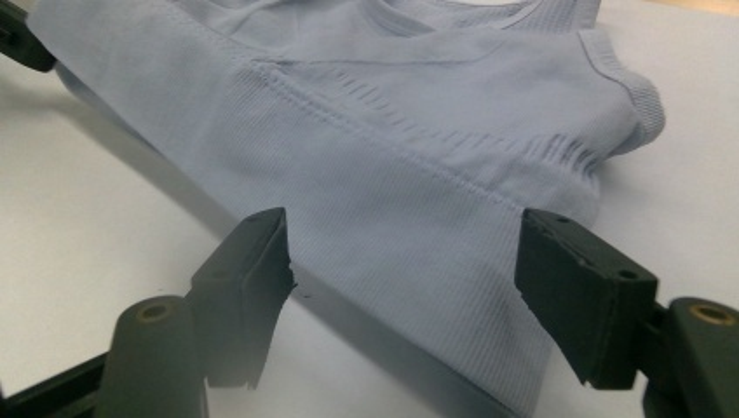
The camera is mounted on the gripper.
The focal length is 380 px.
Operator: Identify the one closer to the camera: point (480,108) or point (305,107).
Robot: point (305,107)
Operator: i need the depth for point (408,255)
Round it.
Robot: 11 centimeters
Operator: From this vantage point, how far off is point (213,40)? Round it.
Robot: 17 centimeters
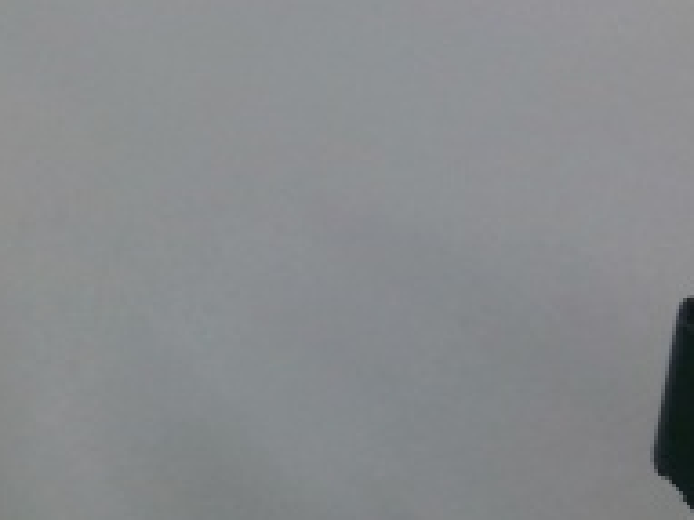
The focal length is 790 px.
Operator: Identify the one closer to the camera: point (201,347) or point (670,114).
Robot: point (201,347)
Operator: i need the depth for point (586,70)
Round it.
Robot: 24 centimeters
Operator: From this vantage point, how far off is point (390,358)? Round it.
Robot: 17 centimeters
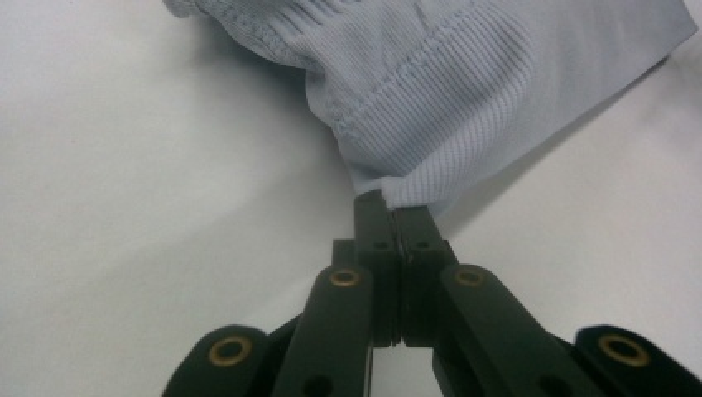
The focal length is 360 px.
Operator: Identify the one closer to the camera: point (151,71) or point (179,245).
Robot: point (179,245)
Operator: i need the depth for point (120,101)
Round it.
Robot: 13 centimeters
Operator: From this vantage point, how far off is point (90,35)? Round it.
Robot: 13 centimeters
